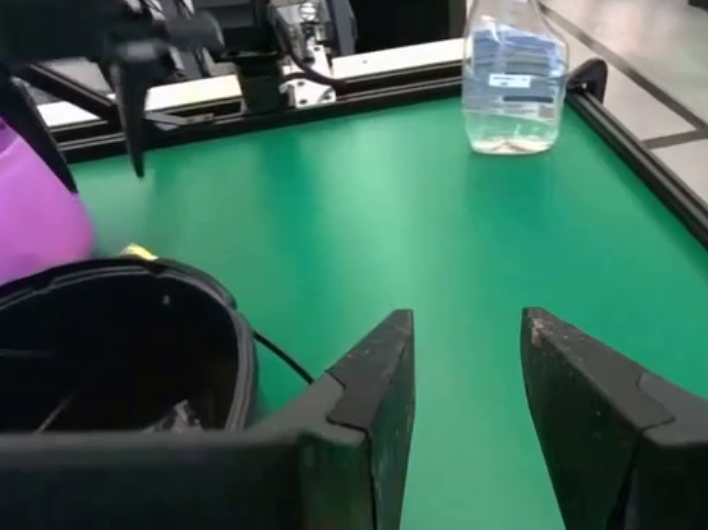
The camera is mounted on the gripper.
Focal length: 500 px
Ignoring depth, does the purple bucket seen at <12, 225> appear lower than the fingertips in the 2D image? No.
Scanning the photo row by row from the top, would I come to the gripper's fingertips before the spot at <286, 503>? Yes.
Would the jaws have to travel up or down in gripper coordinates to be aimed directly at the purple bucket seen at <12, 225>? It's down.
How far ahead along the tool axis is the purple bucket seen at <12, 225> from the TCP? That'd be 24.0 centimeters.
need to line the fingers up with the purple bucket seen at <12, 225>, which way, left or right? Left!
